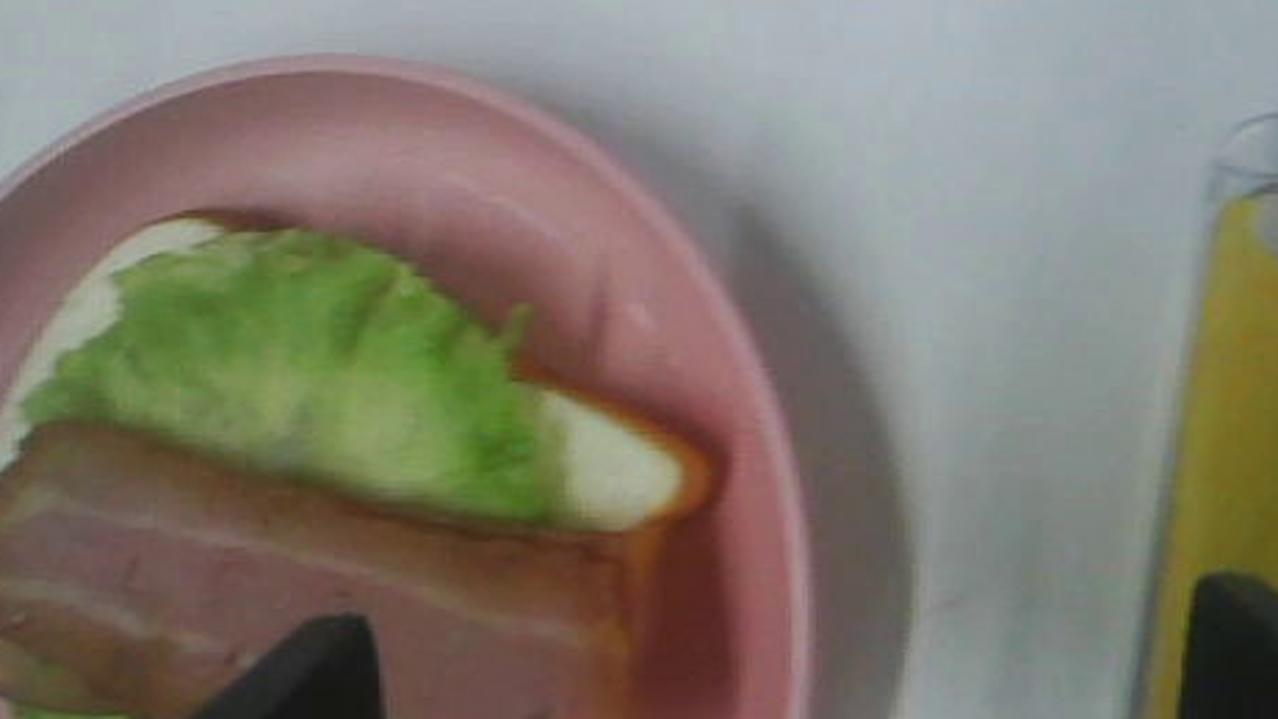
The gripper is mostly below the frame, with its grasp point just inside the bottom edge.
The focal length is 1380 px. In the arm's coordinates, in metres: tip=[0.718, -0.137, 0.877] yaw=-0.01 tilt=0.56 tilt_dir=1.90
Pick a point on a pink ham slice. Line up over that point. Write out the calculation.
Pink ham slice: at (136, 568)
Going straight down, the gripper lands at: (890, 623)
Gap right in the picture ≈ -0.132 m
Gap up in the picture ≈ 0.010 m
Picture right, in the arm's axes = (cos(yaw), sin(yaw)) = (cos(-0.01), sin(-0.01)) = (1.000, -0.010)
Picture up, in the arm's axes = (-sin(yaw), cos(yaw)) = (0.010, 1.000)
Move = gap right · picture right + gap up · picture up = -0.132 · (1.000, -0.010) + 0.010 · (0.010, 1.000) = (-0.132, 0.011) m
New position = tip + move = (0.718, -0.137) + (-0.132, 0.011) = (0.586, -0.126) m
Length of the move = √((-0.132)² + 0.011²) = 0.132 m
Lined up before moving (within 0.02 m)? 0.132 ≥ 0.02, so no
